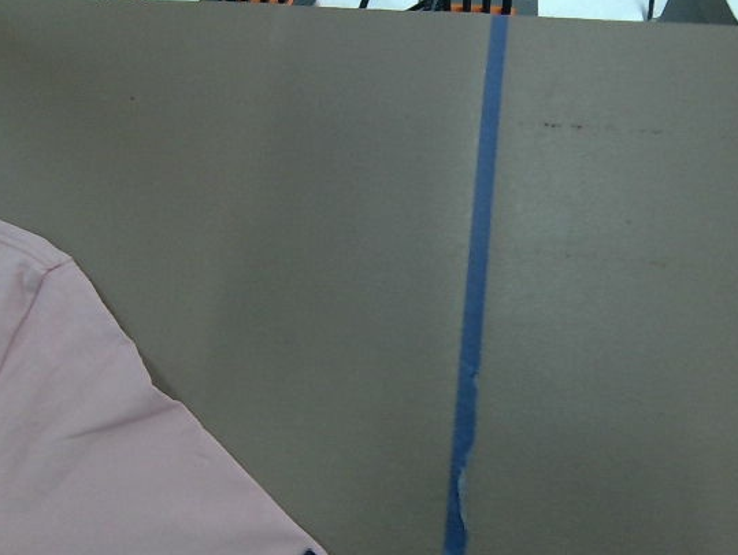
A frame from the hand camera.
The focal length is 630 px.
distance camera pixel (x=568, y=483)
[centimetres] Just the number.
28.7
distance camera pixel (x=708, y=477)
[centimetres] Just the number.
28.3
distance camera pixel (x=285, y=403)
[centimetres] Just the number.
31.2
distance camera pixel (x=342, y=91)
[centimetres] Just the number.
37.9
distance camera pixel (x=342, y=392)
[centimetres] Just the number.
31.1
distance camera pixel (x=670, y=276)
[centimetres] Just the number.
31.9
